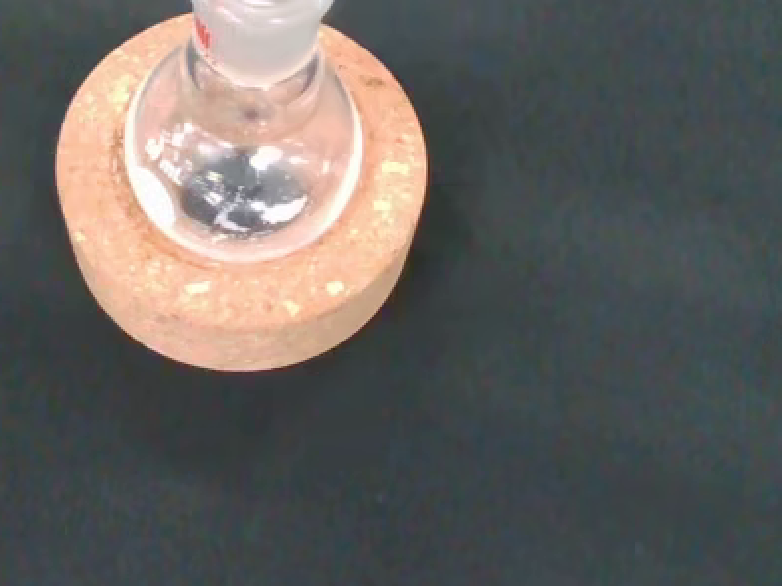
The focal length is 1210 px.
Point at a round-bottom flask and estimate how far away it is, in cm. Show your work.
Pixel: (244, 141)
Endpoints: (156, 69), (357, 115)
Span in pixels = √((357 - 156)² + (115 - 69)²) = 206 px
Actual span ≈ 4.1 cm
Depth = focal length × actual span / span in pixels = 1210 × 4.1 / 206 = 24.1 cm
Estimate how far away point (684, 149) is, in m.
0.307
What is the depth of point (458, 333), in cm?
27.6
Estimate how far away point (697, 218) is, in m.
0.298
